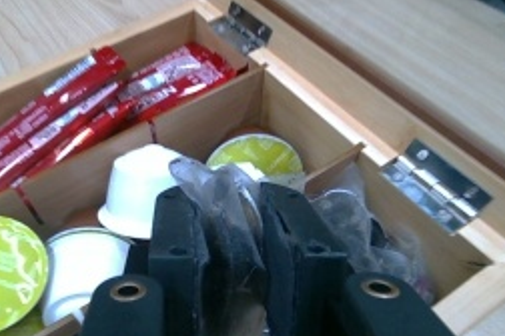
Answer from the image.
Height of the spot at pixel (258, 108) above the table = 0.052 metres
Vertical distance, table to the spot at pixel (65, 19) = 0.000 metres
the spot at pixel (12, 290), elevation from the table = 0.066 metres
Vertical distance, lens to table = 0.226 metres
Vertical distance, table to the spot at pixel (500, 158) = 0.091 metres
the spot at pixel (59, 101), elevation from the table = 0.069 metres
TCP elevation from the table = 0.131 metres
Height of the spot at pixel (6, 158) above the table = 0.060 metres
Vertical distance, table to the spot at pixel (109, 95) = 0.070 metres
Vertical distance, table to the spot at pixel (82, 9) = 0.000 metres
